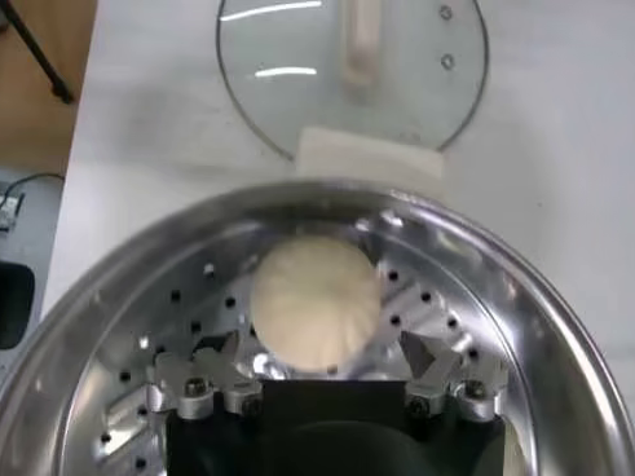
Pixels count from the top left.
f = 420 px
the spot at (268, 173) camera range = 41.6 cm.
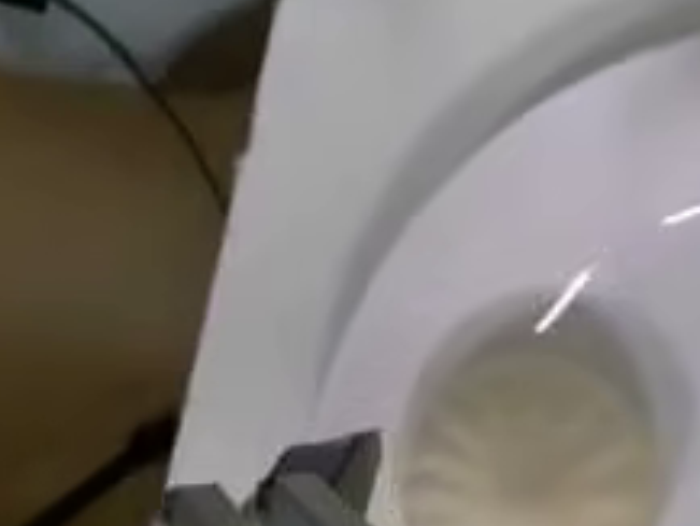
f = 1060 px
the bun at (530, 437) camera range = 33.0 cm.
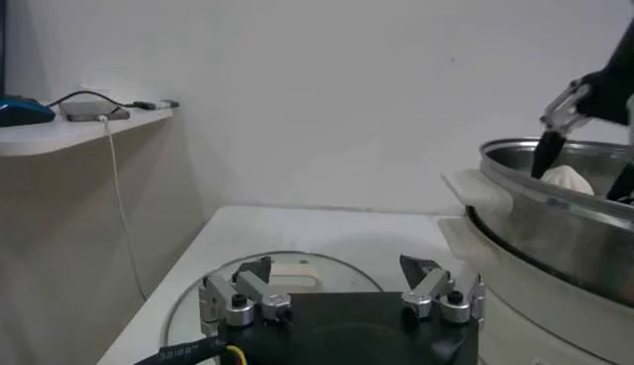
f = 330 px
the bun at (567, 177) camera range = 38.8 cm.
